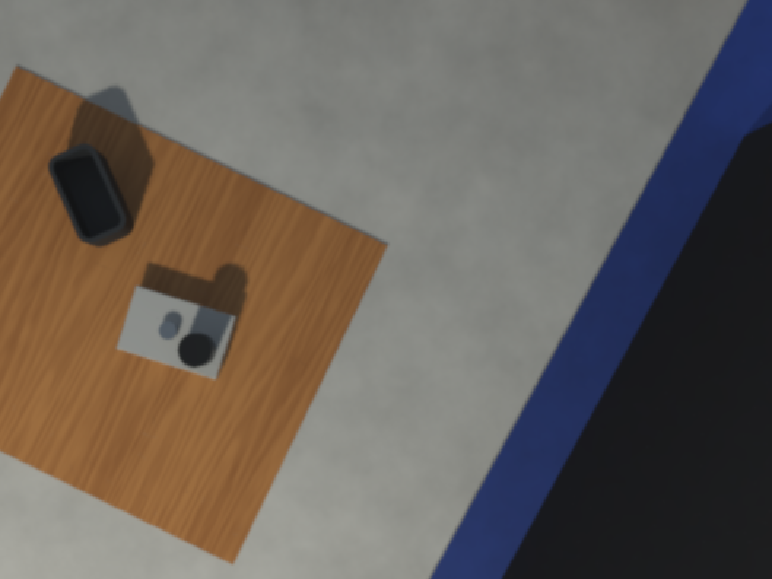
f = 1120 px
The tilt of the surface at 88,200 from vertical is 90 degrees.
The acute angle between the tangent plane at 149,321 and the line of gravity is 90 degrees.
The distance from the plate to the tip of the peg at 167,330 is 0.7 centimeters.
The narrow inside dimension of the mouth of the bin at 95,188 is 3.3 centimeters.
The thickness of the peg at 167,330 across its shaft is 1.5 centimeters.
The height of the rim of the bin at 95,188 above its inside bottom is 3.4 centimeters.
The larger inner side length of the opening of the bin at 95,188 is 6.8 centimeters.
